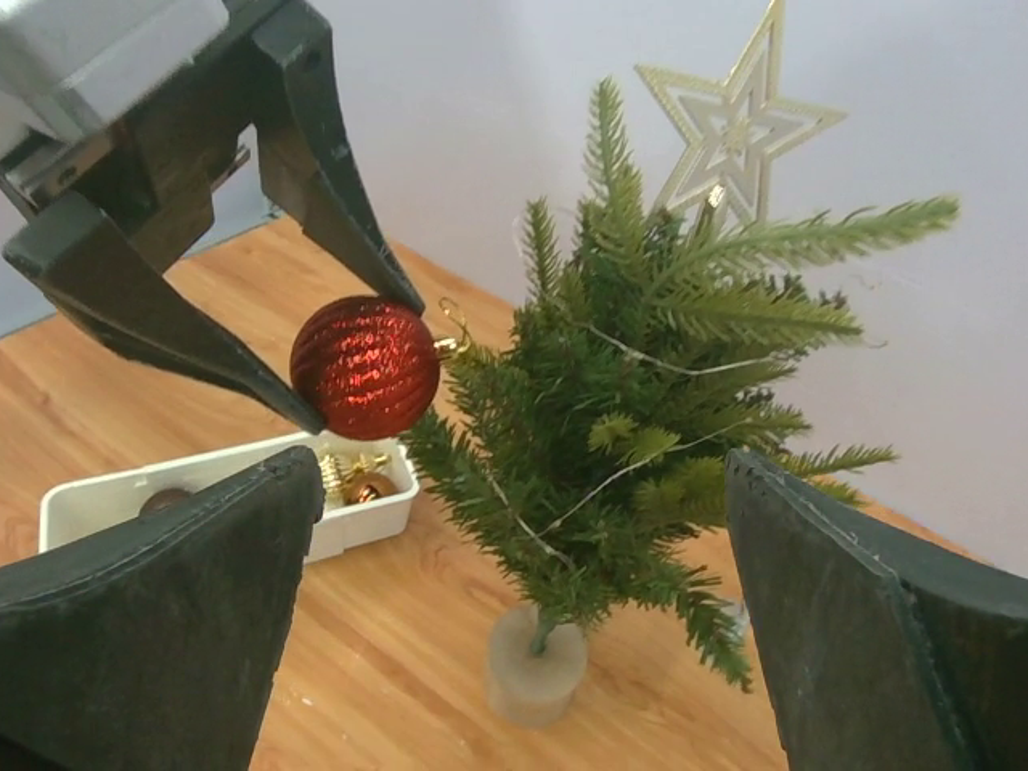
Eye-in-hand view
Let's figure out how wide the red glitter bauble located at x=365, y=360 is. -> About 5.0 centimeters, judging by the image.
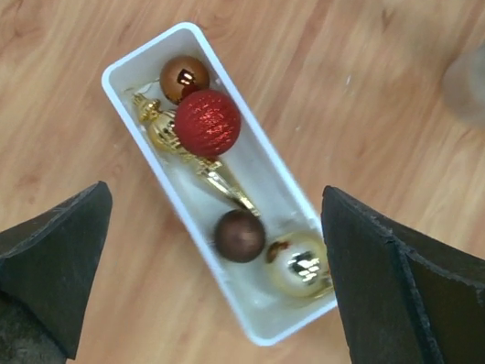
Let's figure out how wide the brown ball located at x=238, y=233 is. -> About 4.5 centimeters, judging by the image.
